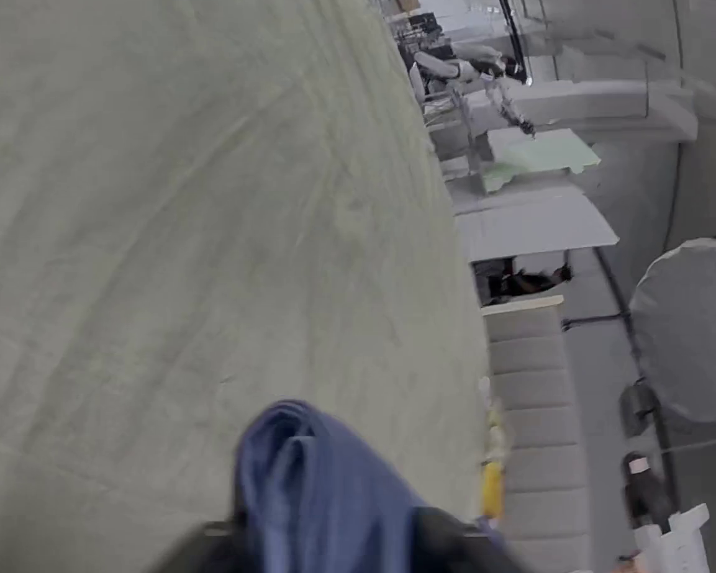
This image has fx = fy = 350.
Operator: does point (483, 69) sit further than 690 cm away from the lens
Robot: Nope
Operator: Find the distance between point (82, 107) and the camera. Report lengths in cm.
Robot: 7.4 cm
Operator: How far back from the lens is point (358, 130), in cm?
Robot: 32.1 cm
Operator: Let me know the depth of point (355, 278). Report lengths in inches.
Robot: 9.6 in
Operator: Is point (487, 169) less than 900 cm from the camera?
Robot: Yep
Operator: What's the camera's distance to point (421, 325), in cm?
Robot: 40.8 cm
